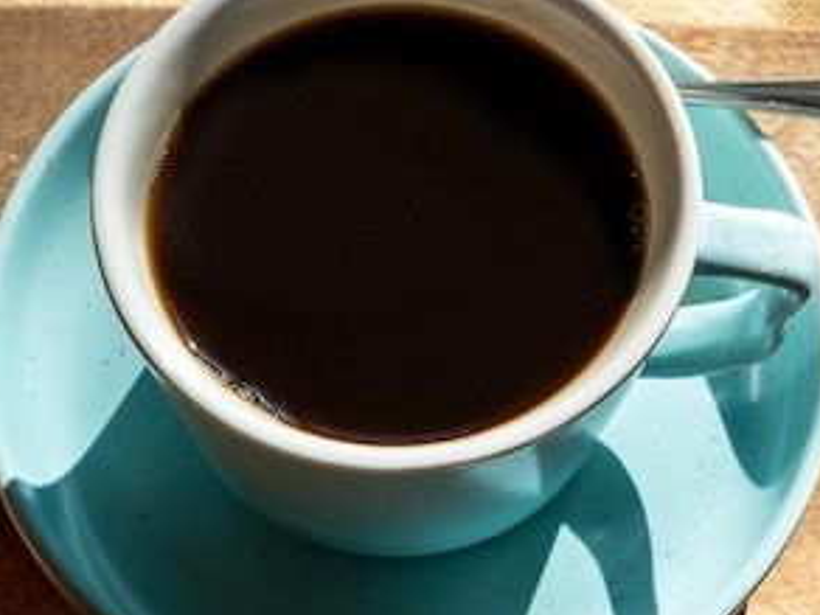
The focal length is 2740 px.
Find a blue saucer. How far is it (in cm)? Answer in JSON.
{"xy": [386, 613], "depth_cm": 44.9}
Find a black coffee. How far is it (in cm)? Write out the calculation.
Pixel: (397, 223)
Opposite edges: (150, 223), (638, 223)
Size in the image = 638 - 150 = 488 px
Physical size ≈ 7.7 cm
Distance = focal length × physical size / size in the image = 2740 × 7.7 / 488 = 43.2 cm
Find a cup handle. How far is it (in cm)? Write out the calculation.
Pixel: (751, 307)
Opposite edges: (683, 374), (793, 217)
Size in the image = √((793 - 683)² + (374 - 217)²) = 192 px
Physical size ≈ 3.0 cm
Distance = focal length × physical size / size in the image = 2740 × 3.0 / 192 = 42.8 cm
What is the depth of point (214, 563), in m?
0.452
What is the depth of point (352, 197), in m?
0.435
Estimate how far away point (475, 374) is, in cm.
42.5
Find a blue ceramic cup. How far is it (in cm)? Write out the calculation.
Pixel: (532, 436)
Opposite edges: (99, 144), (773, 346)
Size in the image = √((773 - 99)² + (346 - 144)²) = 704 px
Physical size ≈ 10.9 cm
Distance = focal length × physical size / size in the image = 2740 × 10.9 / 704 = 42.4 cm
